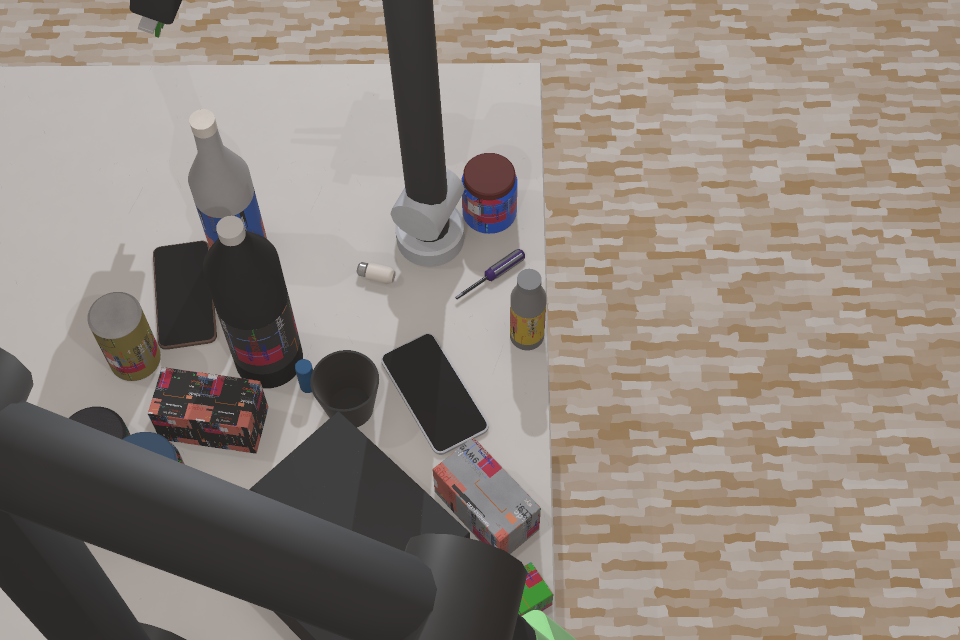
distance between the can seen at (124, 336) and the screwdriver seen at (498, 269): 0.5 metres
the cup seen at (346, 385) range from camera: 1.8 metres
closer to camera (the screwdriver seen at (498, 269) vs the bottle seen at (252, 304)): The bottle
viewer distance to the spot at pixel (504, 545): 1.7 metres
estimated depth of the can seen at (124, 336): 1.7 metres
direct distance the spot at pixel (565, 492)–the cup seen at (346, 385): 0.8 metres
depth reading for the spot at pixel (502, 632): 1.1 metres
